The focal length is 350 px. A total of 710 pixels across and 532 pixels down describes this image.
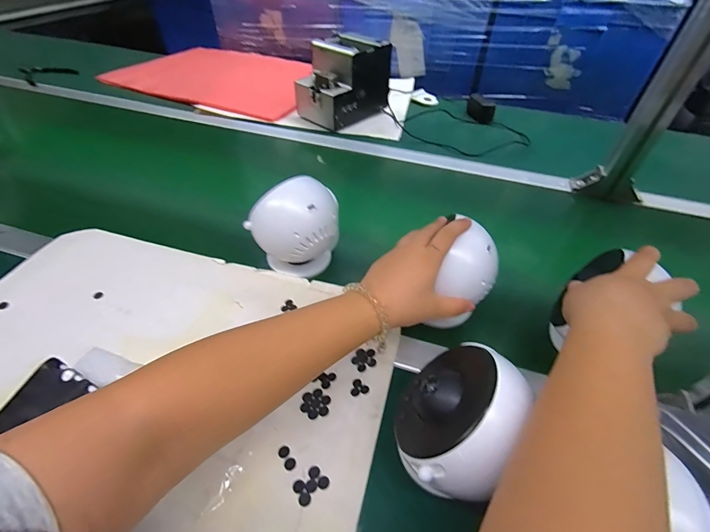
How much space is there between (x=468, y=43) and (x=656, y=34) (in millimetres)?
422

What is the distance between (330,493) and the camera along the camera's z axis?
0.966ft

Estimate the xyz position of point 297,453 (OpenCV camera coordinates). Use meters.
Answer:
(-0.051, 0.167, 0.314)

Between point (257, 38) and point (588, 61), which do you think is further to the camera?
point (257, 38)

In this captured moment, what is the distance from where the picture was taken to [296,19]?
1.038 metres

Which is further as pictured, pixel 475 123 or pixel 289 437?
pixel 475 123

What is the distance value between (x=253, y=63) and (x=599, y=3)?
3.086 ft

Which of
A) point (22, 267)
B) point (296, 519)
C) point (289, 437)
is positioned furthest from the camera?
point (22, 267)

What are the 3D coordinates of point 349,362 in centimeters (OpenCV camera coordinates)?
(-0.6, 10.4, 37.9)

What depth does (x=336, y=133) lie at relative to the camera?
0.773 m

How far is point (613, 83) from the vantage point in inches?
36.11

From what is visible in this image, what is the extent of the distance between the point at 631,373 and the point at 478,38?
0.995 m

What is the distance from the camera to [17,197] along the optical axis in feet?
2.157

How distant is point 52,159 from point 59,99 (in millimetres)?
277

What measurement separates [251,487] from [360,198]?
2.642ft

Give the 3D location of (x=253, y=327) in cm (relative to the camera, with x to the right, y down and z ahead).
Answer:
(-7.8, 4.7, 27.2)

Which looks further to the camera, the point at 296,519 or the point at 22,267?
the point at 22,267

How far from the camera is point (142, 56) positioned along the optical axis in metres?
1.128

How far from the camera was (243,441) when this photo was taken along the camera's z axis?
318 millimetres

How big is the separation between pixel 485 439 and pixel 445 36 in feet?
3.422

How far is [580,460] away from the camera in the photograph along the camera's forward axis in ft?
0.598

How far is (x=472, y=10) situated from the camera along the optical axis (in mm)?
895

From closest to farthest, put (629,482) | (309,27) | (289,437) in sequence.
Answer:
(629,482), (289,437), (309,27)
